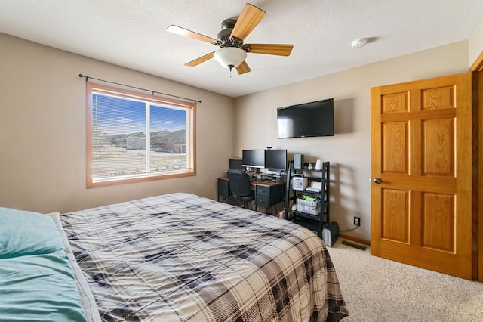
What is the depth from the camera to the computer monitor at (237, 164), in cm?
429.3
